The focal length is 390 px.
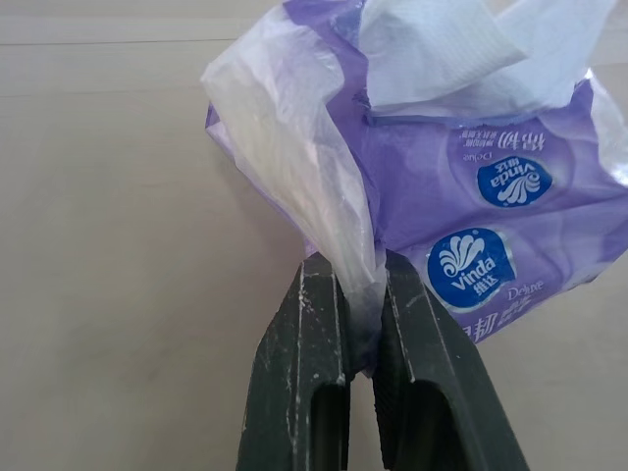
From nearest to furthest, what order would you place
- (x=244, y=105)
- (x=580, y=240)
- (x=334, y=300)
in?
(x=334, y=300) < (x=244, y=105) < (x=580, y=240)

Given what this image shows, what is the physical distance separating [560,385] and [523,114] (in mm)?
88

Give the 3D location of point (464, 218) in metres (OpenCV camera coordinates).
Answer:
(0.042, -0.005, 0.109)

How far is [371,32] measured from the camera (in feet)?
0.296

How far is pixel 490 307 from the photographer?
0.105 meters

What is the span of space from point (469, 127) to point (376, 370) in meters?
0.082

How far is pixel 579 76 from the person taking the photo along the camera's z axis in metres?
0.120

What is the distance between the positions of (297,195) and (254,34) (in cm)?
4.6

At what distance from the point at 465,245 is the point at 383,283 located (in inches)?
1.79

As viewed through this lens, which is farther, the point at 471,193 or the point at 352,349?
the point at 471,193

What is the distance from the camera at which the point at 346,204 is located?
0.243 feet

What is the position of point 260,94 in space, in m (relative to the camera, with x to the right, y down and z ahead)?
(-0.012, -0.033, 0.089)

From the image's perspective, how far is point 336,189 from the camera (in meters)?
0.075

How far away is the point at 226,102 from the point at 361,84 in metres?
0.034

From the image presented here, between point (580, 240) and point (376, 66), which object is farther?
point (580, 240)

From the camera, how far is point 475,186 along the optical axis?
0.372 ft

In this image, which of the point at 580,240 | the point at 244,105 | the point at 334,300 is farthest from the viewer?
the point at 580,240

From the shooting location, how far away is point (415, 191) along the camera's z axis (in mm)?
106

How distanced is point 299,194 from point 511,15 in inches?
2.77

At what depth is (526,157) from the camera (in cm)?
12.1

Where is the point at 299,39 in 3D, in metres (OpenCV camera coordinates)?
(-0.004, -0.046, 0.091)

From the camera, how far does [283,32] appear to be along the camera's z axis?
9.3 cm
